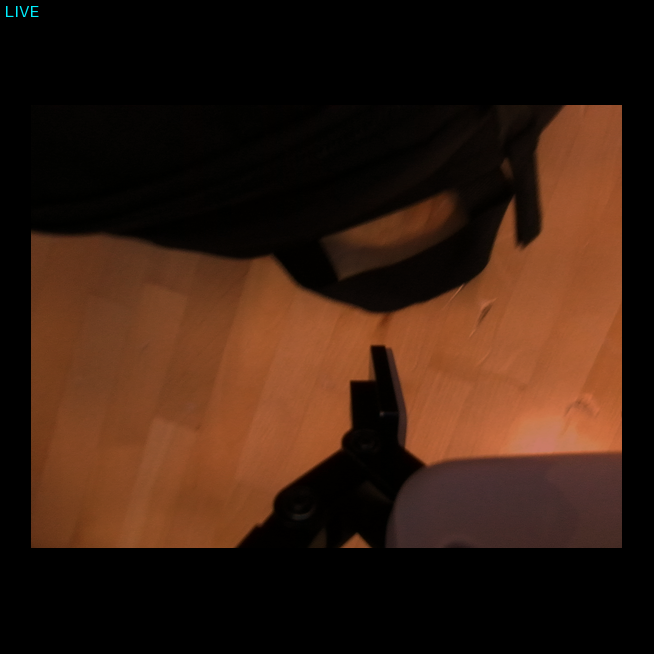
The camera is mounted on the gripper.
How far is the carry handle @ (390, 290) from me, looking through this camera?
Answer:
Around 23.2cm
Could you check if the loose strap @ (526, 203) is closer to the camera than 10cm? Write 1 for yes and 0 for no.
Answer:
0
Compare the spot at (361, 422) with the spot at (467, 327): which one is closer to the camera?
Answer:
The spot at (361, 422)
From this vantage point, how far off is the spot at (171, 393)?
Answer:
Around 25.6cm
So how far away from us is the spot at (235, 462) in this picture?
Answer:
Around 25.8cm
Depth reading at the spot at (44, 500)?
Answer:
Around 27.2cm
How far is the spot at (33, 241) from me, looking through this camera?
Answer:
Around 25.1cm
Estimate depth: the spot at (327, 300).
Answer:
Around 24.1cm
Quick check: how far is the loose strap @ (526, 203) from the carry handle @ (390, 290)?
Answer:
Around 8.2cm
